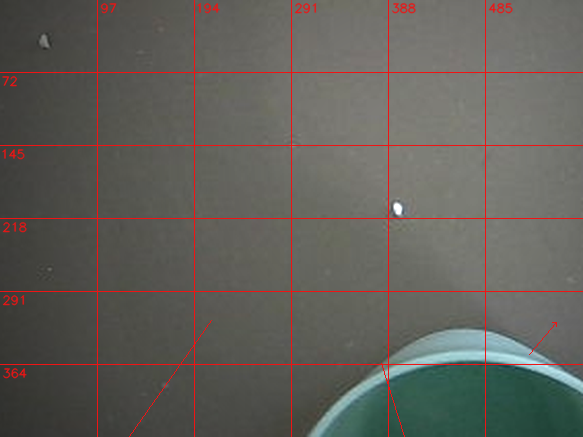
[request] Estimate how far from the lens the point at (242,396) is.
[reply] Relative to the camera, the point at (242,396) sits at a depth of 0.275 m.
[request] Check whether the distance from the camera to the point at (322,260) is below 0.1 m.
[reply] No
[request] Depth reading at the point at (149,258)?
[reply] Measured from the camera, the point at (149,258) is 0.277 m away.
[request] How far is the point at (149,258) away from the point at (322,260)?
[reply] The distance of the point at (149,258) from the point at (322,260) is about 0.050 m.
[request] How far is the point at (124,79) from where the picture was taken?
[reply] The point at (124,79) lies at roughly 0.275 m from the camera.
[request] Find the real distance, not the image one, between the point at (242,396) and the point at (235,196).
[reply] The direct distance between the point at (242,396) and the point at (235,196) works out to 0.056 m.
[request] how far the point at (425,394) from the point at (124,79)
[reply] Taking depth into account, the point at (425,394) and the point at (124,79) are 0.122 m apart.
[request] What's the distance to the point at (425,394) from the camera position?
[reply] The depth of the point at (425,394) is 0.266 m.
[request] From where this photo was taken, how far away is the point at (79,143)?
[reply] The camera's distance to the point at (79,143) comes out to 0.278 m.
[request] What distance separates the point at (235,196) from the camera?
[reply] The range from the camera to the point at (235,196) is 0.272 m.
